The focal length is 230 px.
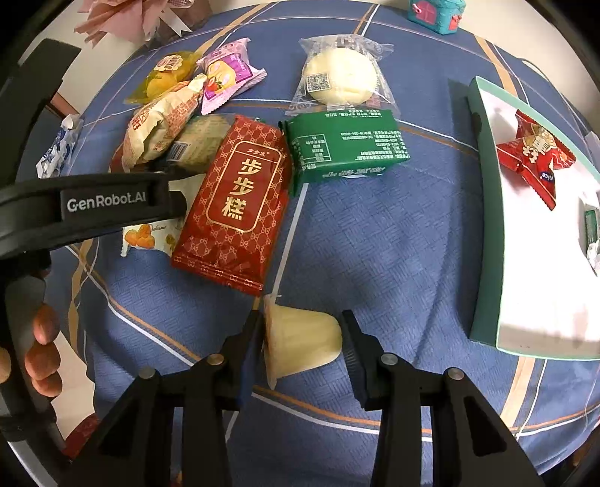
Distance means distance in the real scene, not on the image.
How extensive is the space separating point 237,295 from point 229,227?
0.134 ft

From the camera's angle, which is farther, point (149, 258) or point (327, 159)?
point (149, 258)

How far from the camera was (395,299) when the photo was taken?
12.2cm

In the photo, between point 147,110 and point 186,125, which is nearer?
point 147,110

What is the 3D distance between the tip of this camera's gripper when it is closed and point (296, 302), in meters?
0.01

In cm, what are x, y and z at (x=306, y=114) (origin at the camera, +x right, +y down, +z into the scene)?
(0.5, -8.6, 11.8)

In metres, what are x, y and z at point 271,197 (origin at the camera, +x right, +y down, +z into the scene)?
(-0.016, -0.037, 0.136)

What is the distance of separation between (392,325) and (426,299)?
0.085 ft

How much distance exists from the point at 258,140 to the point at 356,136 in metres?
0.07

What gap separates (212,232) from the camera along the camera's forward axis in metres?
0.13

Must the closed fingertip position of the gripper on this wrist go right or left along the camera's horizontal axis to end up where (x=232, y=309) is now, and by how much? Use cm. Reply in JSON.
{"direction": "left", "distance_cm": 4.2}

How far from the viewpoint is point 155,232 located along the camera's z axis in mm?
137

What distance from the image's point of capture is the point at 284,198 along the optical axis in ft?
0.46

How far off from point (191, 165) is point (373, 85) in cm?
14.8

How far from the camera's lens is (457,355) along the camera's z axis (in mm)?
108

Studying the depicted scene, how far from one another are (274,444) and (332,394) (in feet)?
0.18

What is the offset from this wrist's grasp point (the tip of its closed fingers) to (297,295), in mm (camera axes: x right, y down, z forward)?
(-2, -15, 1)

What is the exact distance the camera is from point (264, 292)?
5.26 inches

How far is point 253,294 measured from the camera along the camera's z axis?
0.434ft

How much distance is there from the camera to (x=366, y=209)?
0.441 feet

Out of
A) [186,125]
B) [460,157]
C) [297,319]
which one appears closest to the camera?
[297,319]

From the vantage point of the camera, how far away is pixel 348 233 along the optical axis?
0.13 meters

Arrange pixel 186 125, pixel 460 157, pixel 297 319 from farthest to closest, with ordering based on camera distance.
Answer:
pixel 186 125
pixel 460 157
pixel 297 319

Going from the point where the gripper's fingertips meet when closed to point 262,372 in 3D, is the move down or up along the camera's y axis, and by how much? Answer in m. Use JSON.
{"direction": "down", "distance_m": 0.031}

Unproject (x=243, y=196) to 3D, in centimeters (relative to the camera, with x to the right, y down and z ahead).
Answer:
(-3.3, -3.7, 13.4)

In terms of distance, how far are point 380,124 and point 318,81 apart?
0.06m

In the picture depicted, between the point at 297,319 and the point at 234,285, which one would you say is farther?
the point at 234,285
